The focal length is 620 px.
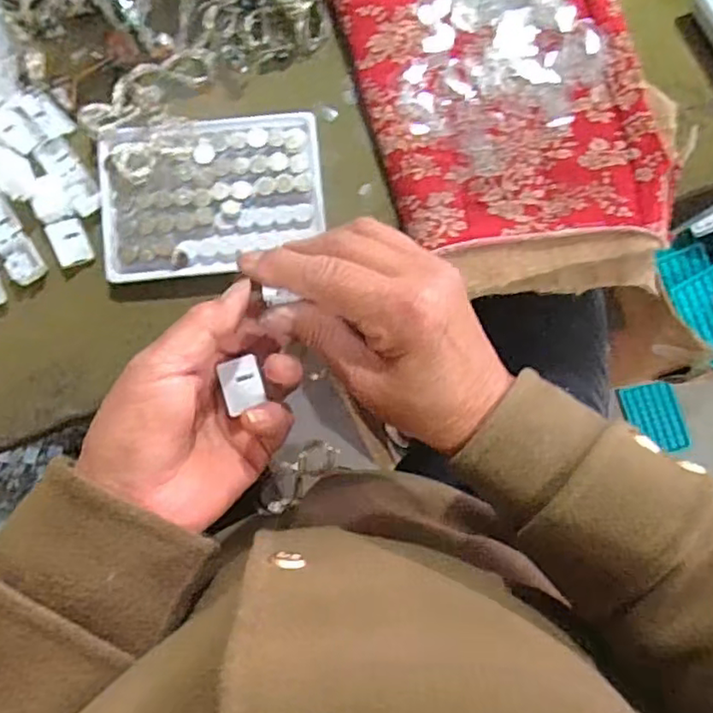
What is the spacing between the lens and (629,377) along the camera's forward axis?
3.073ft

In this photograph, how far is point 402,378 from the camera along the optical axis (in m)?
0.268

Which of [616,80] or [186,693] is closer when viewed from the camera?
[186,693]

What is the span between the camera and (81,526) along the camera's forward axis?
0.808 feet

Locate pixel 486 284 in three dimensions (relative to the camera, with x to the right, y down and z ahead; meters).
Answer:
(0.076, -0.042, 0.359)

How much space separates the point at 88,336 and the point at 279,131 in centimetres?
16.6

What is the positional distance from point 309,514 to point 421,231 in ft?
0.623

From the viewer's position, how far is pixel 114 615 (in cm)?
25.0

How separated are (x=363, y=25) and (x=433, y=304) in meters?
0.214

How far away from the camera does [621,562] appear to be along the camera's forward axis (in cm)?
26.3

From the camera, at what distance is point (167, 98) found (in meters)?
0.373

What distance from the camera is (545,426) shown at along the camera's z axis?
0.913ft

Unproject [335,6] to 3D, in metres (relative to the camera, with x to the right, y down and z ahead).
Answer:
(-0.013, -0.215, 0.378)

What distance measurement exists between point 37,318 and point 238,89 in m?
0.185

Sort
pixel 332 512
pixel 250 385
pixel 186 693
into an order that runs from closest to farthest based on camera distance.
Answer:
pixel 186 693 → pixel 250 385 → pixel 332 512

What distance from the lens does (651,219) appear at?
0.363 meters

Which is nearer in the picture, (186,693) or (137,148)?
(186,693)

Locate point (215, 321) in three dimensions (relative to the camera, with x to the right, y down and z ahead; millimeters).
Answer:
(-62, -16, 272)

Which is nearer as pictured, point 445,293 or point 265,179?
point 445,293

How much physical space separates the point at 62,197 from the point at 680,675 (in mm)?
409

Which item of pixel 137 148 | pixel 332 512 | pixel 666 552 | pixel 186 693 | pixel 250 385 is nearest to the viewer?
pixel 186 693

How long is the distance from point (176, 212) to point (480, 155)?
18.4 cm

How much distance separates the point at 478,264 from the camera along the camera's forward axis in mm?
357
